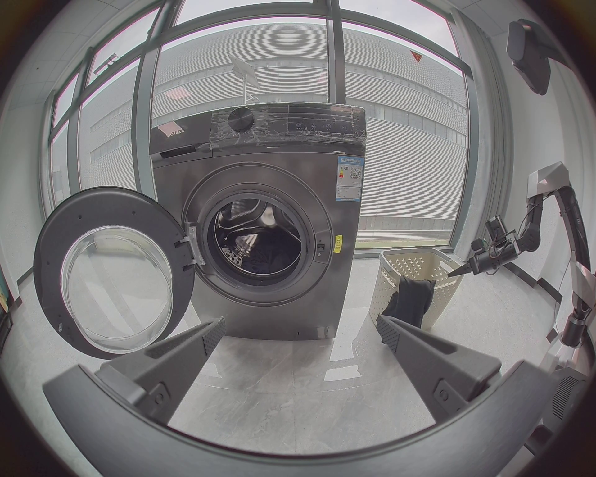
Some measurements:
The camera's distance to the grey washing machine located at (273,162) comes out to 35.6cm.
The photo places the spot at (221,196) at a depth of 39.4cm.
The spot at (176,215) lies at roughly 40.8cm from the camera.
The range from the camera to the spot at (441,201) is 120.6cm.
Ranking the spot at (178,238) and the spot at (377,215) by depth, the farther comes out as the spot at (377,215).
